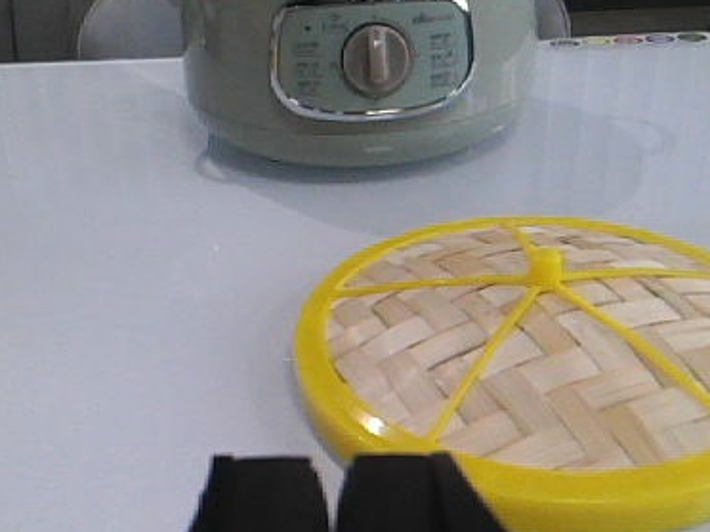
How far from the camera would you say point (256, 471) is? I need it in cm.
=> Roughly 10.7 cm.
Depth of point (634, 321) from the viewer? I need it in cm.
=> I'd say 39.0 cm.
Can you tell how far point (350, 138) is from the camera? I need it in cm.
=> About 57.3 cm.
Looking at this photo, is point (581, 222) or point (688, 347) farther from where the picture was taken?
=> Point (581, 222).
